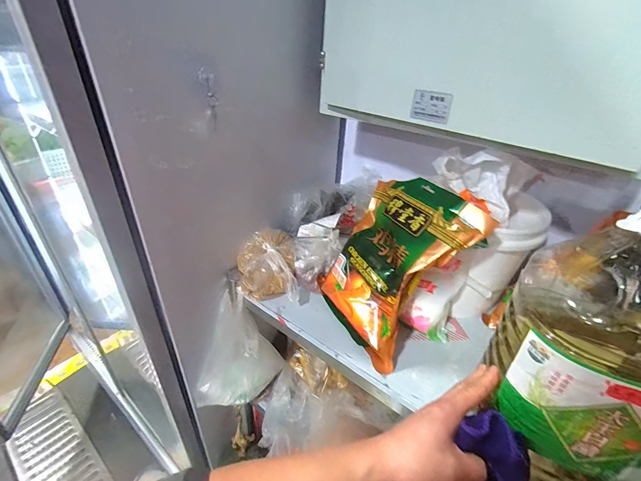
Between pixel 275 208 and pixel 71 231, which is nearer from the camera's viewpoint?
pixel 275 208

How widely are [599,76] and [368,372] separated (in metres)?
0.564

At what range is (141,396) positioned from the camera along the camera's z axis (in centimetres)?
162.8

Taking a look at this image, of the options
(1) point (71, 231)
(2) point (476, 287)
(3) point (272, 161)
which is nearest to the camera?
(2) point (476, 287)

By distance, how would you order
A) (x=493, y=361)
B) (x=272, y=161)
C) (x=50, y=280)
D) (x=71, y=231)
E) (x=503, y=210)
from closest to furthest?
(x=493, y=361) < (x=503, y=210) < (x=272, y=161) < (x=71, y=231) < (x=50, y=280)

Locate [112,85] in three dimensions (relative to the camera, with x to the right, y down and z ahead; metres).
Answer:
(-0.241, -0.180, 0.356)

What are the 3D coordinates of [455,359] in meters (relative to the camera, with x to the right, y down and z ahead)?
(0.217, 0.192, 0.494)

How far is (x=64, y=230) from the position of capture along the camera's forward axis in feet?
2.903

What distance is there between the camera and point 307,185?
749mm

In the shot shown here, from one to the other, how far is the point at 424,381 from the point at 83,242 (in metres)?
1.045

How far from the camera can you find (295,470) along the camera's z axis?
1.000 ft

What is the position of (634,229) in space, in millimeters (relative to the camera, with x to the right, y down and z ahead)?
(261, -9, 255)

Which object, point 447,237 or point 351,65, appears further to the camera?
point 351,65

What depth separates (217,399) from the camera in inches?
26.89

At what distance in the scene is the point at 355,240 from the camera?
1.714ft

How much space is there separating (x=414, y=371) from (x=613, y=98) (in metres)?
0.509

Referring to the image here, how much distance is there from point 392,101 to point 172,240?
19.20 inches

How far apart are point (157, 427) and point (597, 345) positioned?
1999 mm

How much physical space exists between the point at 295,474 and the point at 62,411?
176.3 centimetres

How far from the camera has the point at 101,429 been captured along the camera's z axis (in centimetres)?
152.3

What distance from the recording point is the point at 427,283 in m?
0.500

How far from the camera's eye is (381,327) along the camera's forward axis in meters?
0.469

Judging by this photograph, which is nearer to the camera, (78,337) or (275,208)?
(275,208)
